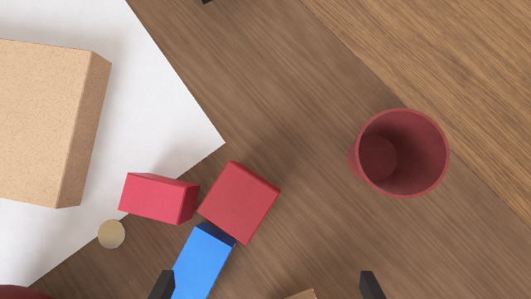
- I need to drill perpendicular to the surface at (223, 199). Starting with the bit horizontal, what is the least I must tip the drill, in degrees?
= 90
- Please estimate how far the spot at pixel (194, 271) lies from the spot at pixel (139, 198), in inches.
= 2.6
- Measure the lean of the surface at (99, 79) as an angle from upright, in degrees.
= 0
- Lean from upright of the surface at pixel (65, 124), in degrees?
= 90
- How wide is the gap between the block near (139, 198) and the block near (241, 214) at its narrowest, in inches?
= 0.5
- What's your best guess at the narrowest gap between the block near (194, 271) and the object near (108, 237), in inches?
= 2.0
